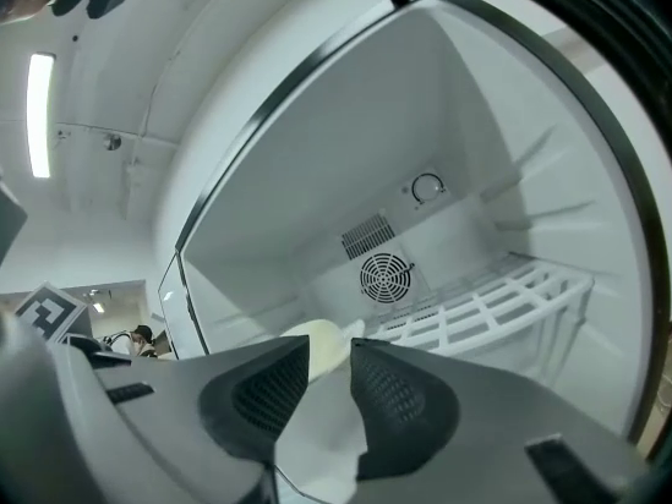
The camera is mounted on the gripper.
The width across the fan grille works out to 3.1 inches.
By my estimate, the fan grille is 11.1 inches from the camera.
